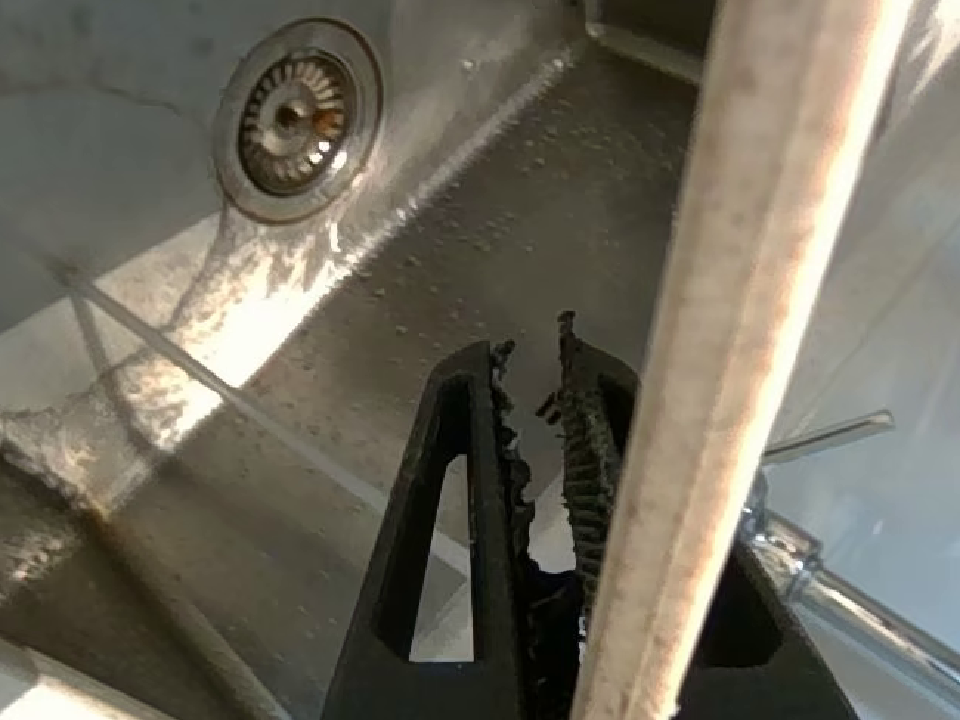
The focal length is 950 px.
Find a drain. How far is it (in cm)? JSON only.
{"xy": [296, 129], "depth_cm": 54.1}
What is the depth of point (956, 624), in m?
0.536
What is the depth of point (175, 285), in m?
0.532
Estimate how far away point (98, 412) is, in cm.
53.2
